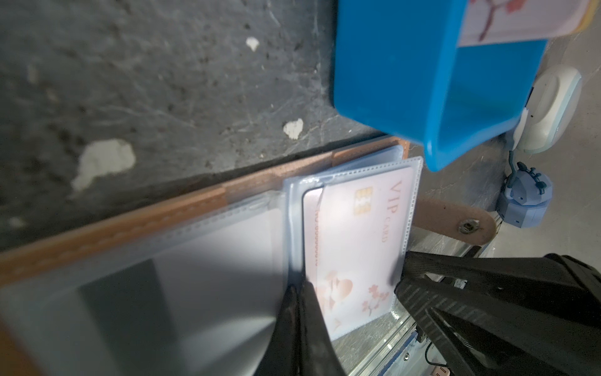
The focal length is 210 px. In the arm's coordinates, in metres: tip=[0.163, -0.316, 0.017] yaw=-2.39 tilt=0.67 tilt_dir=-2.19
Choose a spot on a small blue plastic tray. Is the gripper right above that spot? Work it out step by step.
Small blue plastic tray: pixel (408, 80)
Spot straight below the gripper: (293, 292)
Offset right in the image ~ 0.008 m
Offset up in the image ~ 0.083 m
Image right, in the arm's axes = (cos(yaw), sin(yaw)) = (cos(-2.39), sin(-2.39)) = (-0.731, -0.683)
Image up, in the arm's axes = (-sin(yaw), cos(yaw)) = (0.683, -0.731)
Move = offset right * image right + offset up * image up = 0.008 * (-0.731, -0.683) + 0.083 * (0.683, -0.731) = (0.051, -0.066) m
Target = tip + move = (0.163, -0.316) + (0.051, -0.066) = (0.214, -0.382) m
Distance to move = sqrt(0.051**2 + (-0.066)**2) = 0.083 m
Lined up (within 0.02 m)? 0.083 >= 0.02, so no
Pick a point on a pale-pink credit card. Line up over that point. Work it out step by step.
Pale-pink credit card: pixel (355, 213)
Spot straight below the gripper: (293, 292)
Offset right in the image ~ 0.025 m
Offset up in the image ~ 0.036 m
Image right, in the arm's axes = (cos(yaw), sin(yaw)) = (cos(-2.39), sin(-2.39)) = (-0.731, -0.683)
Image up, in the arm's axes = (-sin(yaw), cos(yaw)) = (0.683, -0.731)
Move = offset right * image right + offset up * image up = 0.025 * (-0.731, -0.683) + 0.036 * (0.683, -0.731) = (0.006, -0.043) m
Target = tip + move = (0.163, -0.316) + (0.006, -0.043) = (0.169, -0.359) m
Distance to move = sqrt(0.006**2 + (-0.043)**2) = 0.043 m
Lined up before the move (within 0.02 m)? 0.043 >= 0.02, so no
